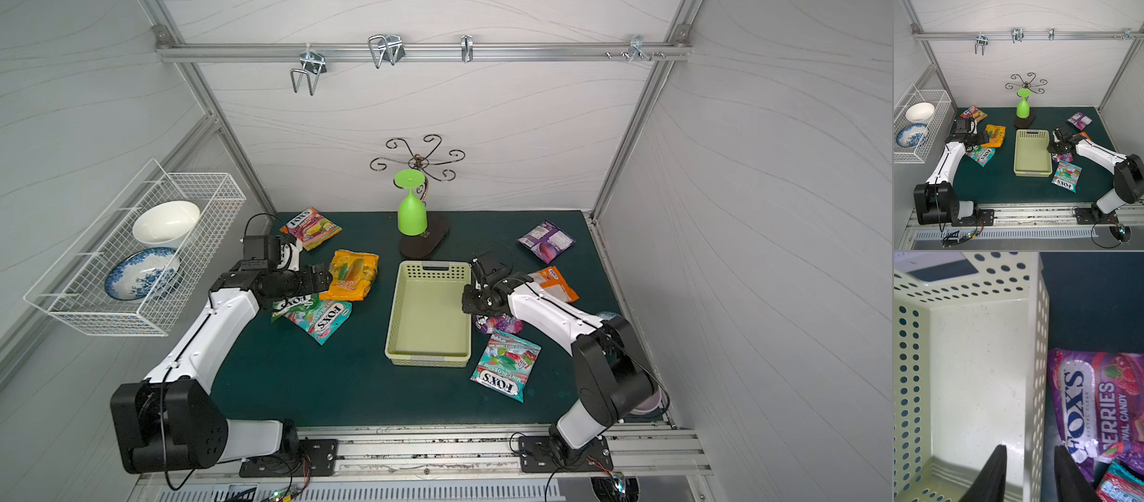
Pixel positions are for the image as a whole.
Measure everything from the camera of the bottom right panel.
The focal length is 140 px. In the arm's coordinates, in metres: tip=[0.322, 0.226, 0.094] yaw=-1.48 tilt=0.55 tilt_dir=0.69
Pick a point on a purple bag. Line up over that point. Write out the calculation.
Purple bag: pixel (1126, 403)
Going straight down, the gripper lands at: (1028, 453)
Offset right in the picture ~ 0.068 m
Offset up in the picture ~ 0.029 m
Picture right, in the arm's axes = (cos(yaw), sin(yaw)) = (cos(-1.48), sin(-1.48)) = (0.091, -0.996)
Picture up, in the arm's axes = (-sin(yaw), cos(yaw)) = (0.996, 0.091)
Move = offset right * picture right + offset up * picture up = 0.068 * (0.091, -0.996) + 0.029 * (0.996, 0.091) = (0.035, -0.065) m
New position = tip + move = (0.322, 0.226) + (0.035, -0.065) = (0.357, 0.161) m
Length of the move = sqrt(0.035**2 + (-0.065)**2) = 0.074 m
Lined up before moving (within 0.02 m)? 0.074 >= 0.02, so no
